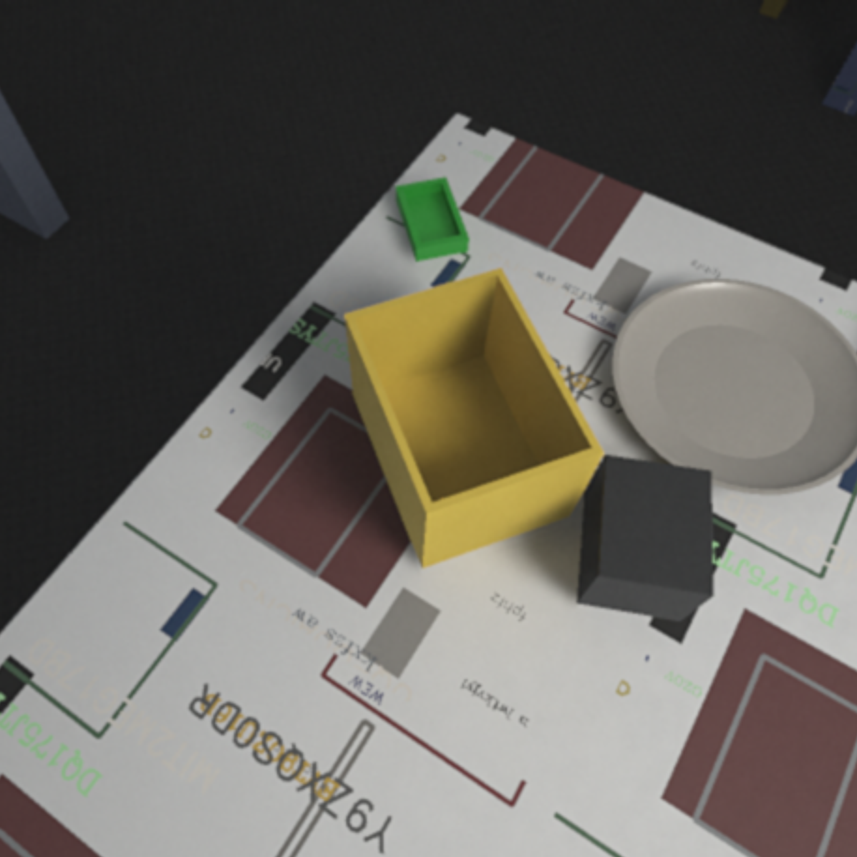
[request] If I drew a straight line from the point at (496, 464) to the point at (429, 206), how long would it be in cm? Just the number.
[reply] 25
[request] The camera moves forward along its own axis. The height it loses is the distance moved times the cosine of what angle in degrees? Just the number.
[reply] 29
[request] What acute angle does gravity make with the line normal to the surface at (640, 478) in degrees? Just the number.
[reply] 0
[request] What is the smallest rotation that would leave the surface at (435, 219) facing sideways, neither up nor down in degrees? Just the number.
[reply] 90
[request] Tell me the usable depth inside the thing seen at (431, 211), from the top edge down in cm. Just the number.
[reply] 1
